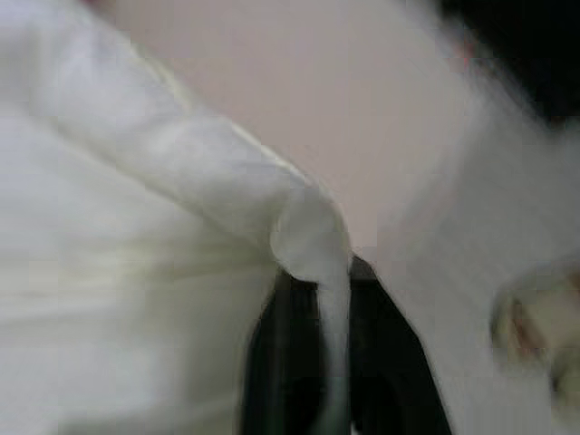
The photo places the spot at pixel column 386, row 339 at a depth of 6.6 cm.
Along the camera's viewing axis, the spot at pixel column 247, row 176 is 9.1 cm out.
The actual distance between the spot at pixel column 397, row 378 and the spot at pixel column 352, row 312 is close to 1.3 cm.
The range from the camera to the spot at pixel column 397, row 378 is 6.1 cm.
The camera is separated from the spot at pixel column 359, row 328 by 6.6 cm.
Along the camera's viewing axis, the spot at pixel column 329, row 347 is 6.6 cm out.
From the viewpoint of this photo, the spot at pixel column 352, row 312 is 6.9 cm away.
